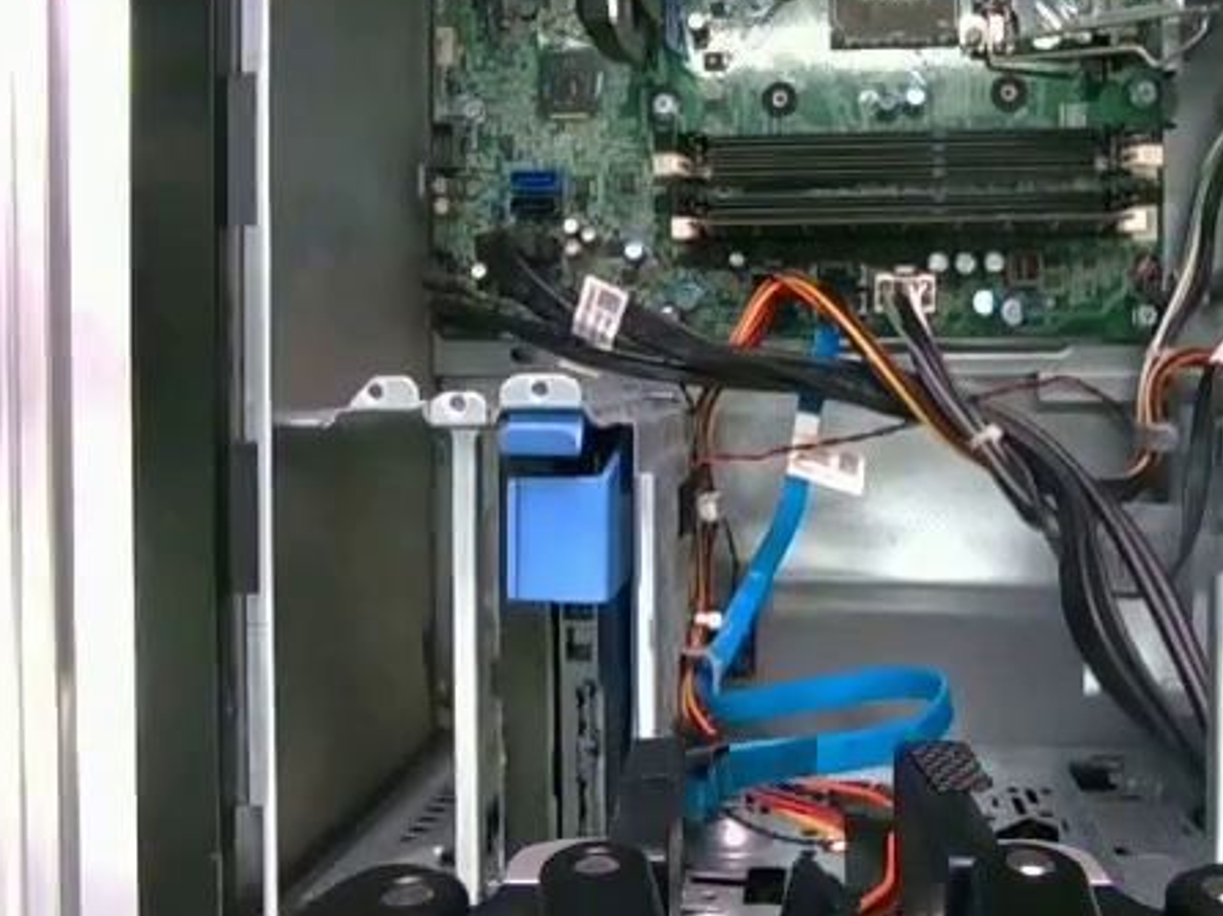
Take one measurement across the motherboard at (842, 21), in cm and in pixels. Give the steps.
Real size ≈ 24.9 cm
Edges: (437, 21), (1183, 21)
Size in pixels = 1183 − 437 = 746 px
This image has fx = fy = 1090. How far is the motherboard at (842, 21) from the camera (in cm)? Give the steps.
Distance from the camera = focal length × real size ÷ size in pixels = 1090 × 24.9 ÷ 746 = 36.4 cm
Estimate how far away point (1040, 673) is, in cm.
37.5
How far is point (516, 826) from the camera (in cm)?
23.7
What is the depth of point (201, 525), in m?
0.221
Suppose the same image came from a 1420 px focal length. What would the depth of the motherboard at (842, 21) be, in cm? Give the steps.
Distance from the camera = focal length × real size ÷ size in pixels = 1420 × 24.9 ÷ 746 = 47.4 cm
